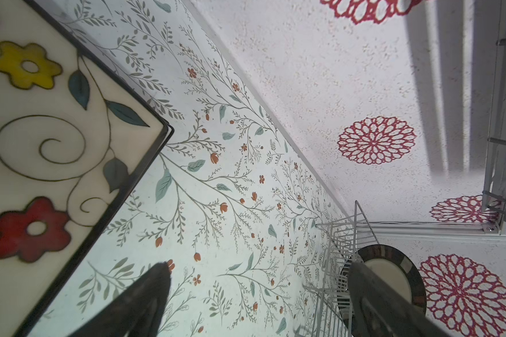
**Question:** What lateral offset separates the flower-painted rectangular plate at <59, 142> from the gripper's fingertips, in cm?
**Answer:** 15.6 left

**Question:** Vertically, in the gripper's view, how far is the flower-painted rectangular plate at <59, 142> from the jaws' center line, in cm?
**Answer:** 3.4 up

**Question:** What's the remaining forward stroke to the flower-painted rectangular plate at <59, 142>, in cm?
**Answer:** 8.4

